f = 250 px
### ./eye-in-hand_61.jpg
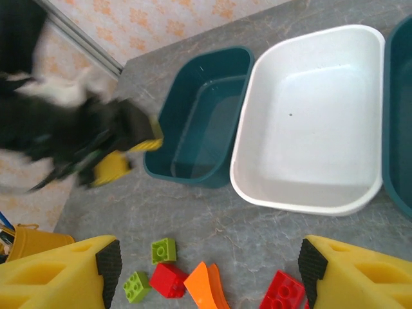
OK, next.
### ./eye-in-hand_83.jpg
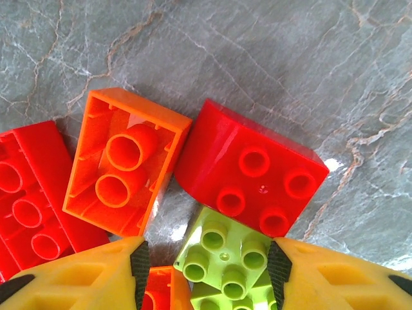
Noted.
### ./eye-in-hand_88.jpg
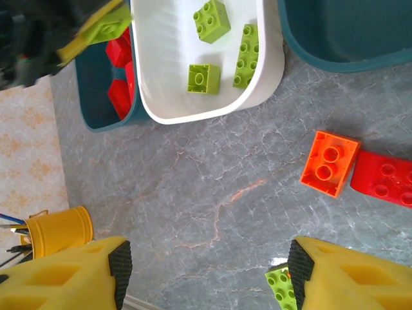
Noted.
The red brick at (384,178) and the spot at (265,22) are 14.5 cm apart.
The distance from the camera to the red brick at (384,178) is 18.3 cm.
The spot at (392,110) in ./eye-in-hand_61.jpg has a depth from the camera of 29.8 cm.
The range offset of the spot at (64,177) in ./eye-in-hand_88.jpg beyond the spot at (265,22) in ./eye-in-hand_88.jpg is 45.2 cm.
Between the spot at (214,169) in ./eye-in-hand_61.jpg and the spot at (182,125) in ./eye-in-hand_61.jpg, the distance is 18.3 cm.
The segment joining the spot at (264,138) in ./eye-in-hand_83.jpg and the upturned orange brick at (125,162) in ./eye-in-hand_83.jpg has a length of 4.8 cm.
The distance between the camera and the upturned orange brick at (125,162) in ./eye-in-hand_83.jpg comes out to 8.7 cm.
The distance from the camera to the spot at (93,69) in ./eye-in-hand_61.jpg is 76.7 cm.
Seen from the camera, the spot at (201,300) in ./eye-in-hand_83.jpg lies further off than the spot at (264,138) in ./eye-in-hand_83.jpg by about 3.7 cm.
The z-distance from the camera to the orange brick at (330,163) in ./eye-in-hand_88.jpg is 20.5 cm.
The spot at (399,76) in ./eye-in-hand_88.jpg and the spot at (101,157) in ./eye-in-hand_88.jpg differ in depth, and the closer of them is the spot at (399,76) in ./eye-in-hand_88.jpg.
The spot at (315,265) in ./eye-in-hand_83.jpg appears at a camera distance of 6.8 cm.
